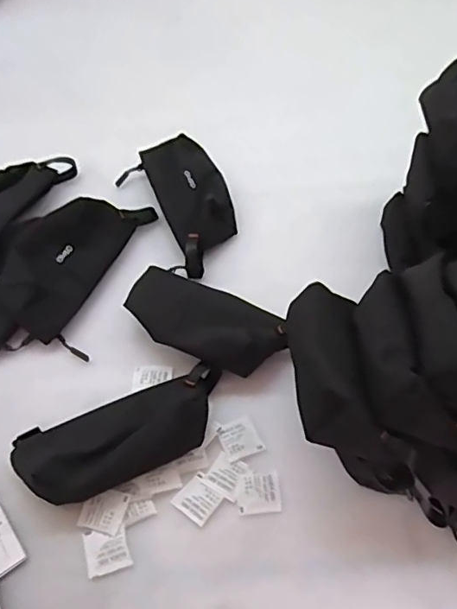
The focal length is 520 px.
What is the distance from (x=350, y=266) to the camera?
64.0cm

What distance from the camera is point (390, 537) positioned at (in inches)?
17.75

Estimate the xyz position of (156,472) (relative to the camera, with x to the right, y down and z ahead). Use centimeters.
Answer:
(-6.9, 16.4, 49.2)

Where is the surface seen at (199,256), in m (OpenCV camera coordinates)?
(-0.032, -0.052, 0.648)

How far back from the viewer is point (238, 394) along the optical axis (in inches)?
21.87

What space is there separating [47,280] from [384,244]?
398mm

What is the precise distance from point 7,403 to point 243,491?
0.268 metres

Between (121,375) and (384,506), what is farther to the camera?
(121,375)

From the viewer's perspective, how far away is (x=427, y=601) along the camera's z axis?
16.30 inches

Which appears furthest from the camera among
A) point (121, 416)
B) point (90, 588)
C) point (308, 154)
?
point (308, 154)

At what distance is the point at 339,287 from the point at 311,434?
0.252m

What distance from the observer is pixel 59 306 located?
62.0cm

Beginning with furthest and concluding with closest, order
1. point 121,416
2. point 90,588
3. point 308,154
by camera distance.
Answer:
point 308,154
point 121,416
point 90,588

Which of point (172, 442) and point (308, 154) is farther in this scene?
point (308, 154)

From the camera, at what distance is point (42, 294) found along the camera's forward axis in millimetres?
614

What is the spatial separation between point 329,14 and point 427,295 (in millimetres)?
743

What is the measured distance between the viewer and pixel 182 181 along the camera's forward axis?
2.300 ft

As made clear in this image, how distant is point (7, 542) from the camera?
0.467 m

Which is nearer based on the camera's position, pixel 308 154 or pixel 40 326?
pixel 40 326

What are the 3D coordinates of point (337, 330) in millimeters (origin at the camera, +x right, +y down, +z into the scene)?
(99, 26, 467)

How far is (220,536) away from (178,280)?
30.4cm

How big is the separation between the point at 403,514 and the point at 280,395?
175 millimetres

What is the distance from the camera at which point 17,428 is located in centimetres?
53.4
